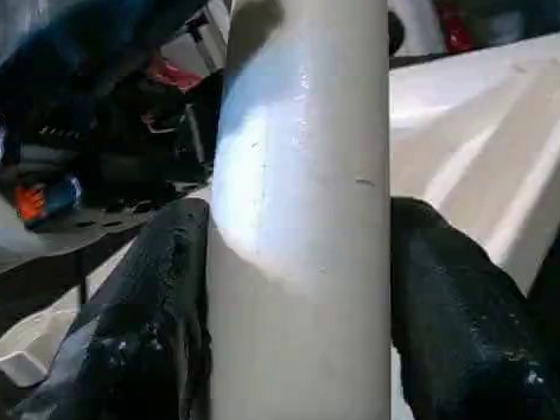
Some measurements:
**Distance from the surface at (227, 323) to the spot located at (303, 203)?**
0.026 m

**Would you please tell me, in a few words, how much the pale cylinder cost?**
Sorry, the photo can't tell.

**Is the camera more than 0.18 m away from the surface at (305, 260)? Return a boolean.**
false

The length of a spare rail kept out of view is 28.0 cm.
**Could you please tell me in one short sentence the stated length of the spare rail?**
The spare rail's stated length is 28.0 cm.

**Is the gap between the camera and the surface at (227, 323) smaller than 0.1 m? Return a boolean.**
true

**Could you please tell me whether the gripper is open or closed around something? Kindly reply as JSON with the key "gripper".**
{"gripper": "closed around something"}

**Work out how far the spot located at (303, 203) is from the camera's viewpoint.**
0.086 m

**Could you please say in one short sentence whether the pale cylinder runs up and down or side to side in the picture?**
The pale cylinder runs up and down in the picture.

